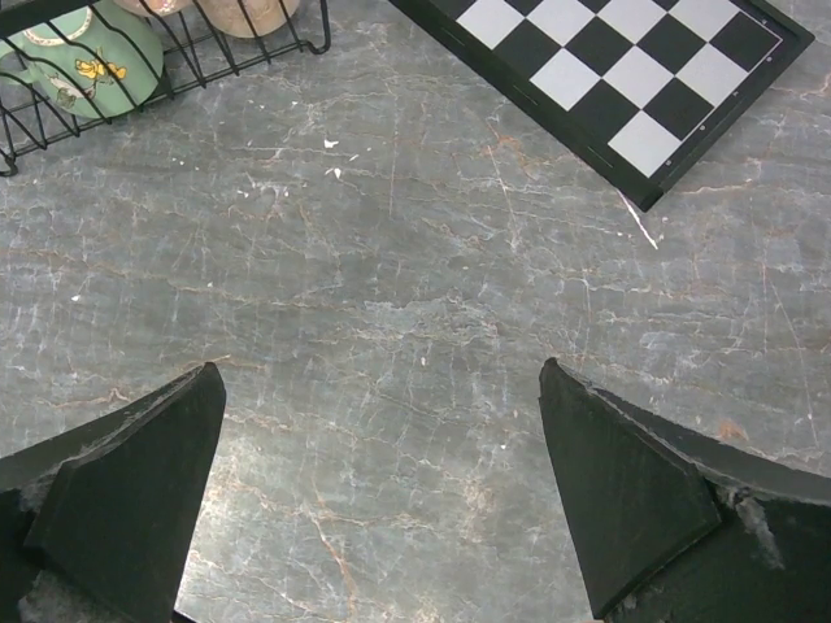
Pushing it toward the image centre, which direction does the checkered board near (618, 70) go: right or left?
left

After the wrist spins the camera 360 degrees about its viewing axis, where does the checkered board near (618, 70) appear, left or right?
right

